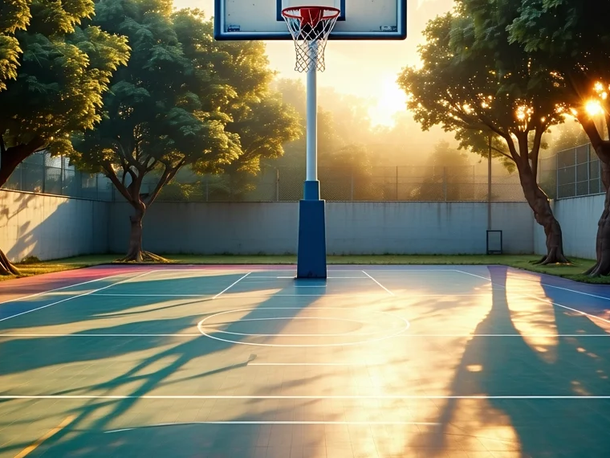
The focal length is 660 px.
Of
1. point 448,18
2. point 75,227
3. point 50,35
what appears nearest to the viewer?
point 50,35

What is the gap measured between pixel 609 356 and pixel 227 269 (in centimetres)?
1657

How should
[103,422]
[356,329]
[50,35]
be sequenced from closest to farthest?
[103,422]
[356,329]
[50,35]

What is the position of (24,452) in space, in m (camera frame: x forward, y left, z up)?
(4.25, 1.79, -1.43)

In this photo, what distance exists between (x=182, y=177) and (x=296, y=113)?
40.8 feet

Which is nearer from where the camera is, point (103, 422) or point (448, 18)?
point (103, 422)

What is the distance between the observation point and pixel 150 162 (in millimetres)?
36022

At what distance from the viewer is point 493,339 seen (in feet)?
28.2

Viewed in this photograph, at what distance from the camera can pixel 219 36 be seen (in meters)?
16.2

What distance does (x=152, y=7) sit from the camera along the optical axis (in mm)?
25606

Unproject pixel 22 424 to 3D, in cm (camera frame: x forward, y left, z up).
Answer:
(486, 207, -143)

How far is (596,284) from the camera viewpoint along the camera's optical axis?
16912 millimetres

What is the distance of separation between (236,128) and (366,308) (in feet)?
60.9

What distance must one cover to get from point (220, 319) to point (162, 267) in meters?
13.8

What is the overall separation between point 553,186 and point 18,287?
87.2ft

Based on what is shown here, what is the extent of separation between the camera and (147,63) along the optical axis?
24.0 meters

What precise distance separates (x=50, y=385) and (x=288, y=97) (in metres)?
61.4

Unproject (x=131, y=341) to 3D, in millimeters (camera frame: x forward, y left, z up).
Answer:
(8405, 2203, -1420)

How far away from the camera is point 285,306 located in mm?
11840

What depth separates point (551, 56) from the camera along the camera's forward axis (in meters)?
16.6

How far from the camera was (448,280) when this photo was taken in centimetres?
1827

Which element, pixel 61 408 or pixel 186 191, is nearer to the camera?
pixel 61 408

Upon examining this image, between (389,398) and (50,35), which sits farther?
(50,35)
